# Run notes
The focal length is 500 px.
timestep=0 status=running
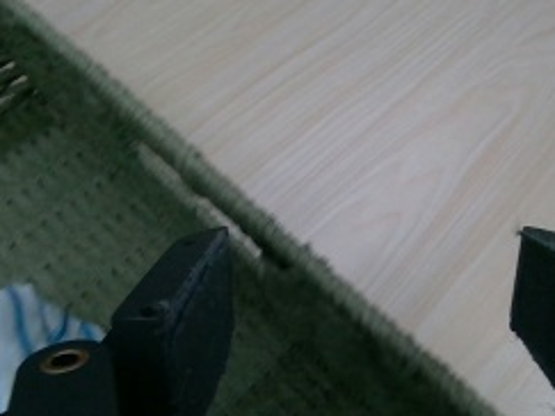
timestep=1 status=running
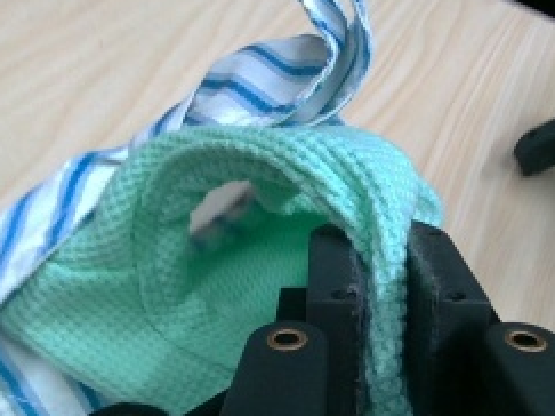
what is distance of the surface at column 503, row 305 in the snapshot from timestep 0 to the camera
~246 millimetres
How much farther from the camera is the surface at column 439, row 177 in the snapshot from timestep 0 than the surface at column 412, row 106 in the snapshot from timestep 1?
40 millimetres
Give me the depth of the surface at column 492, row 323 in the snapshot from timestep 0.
~241 millimetres
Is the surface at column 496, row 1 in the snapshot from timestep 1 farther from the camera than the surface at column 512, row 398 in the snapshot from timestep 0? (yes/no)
Yes
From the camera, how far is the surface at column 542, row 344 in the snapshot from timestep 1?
~65 millimetres
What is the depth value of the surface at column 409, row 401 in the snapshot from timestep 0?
~146 millimetres
